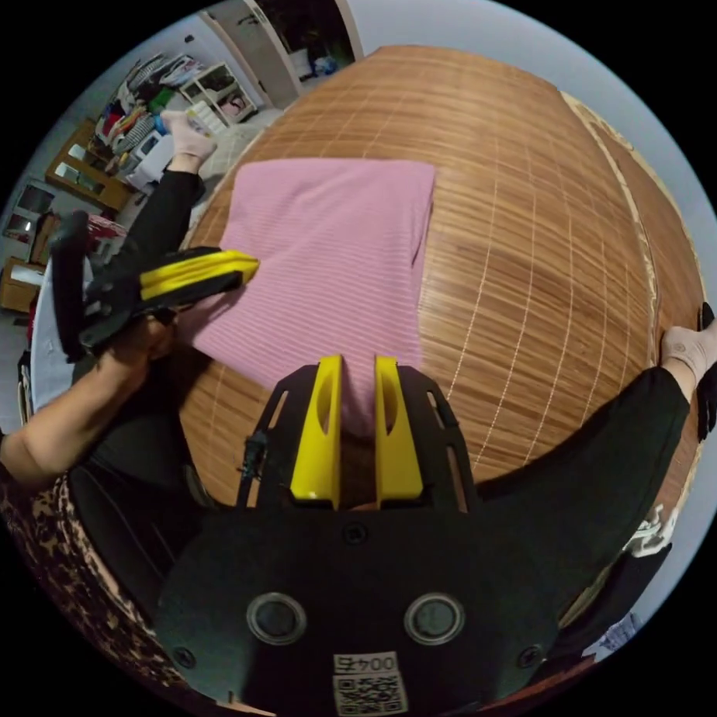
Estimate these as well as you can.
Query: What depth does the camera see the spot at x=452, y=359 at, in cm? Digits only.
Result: 24.8
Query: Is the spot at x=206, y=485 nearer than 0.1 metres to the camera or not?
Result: No
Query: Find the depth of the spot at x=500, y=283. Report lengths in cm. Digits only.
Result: 24.0
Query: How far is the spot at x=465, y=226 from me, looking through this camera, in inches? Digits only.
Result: 9.9
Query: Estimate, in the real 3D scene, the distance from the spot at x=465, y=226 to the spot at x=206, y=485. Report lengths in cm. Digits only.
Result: 61.7
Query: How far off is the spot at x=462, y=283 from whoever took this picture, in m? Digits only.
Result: 0.250
